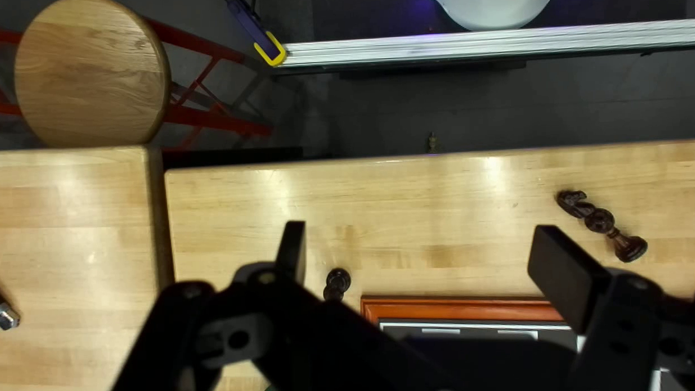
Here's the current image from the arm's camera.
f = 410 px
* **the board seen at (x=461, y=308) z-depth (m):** 0.450
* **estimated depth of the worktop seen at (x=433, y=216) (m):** 0.458
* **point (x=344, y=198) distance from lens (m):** 0.471
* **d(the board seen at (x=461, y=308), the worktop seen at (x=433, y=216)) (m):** 0.104
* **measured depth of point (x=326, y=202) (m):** 0.474
